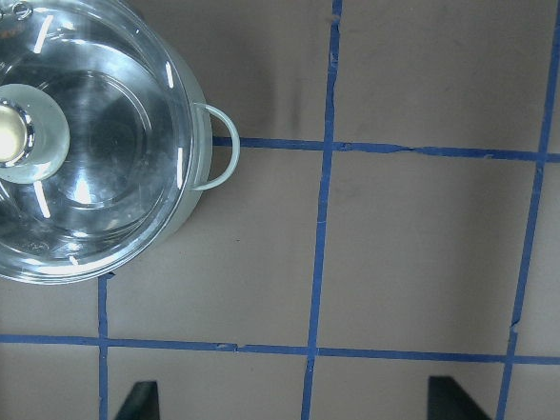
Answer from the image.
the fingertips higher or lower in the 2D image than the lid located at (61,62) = lower
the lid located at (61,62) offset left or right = left by 0.177 m
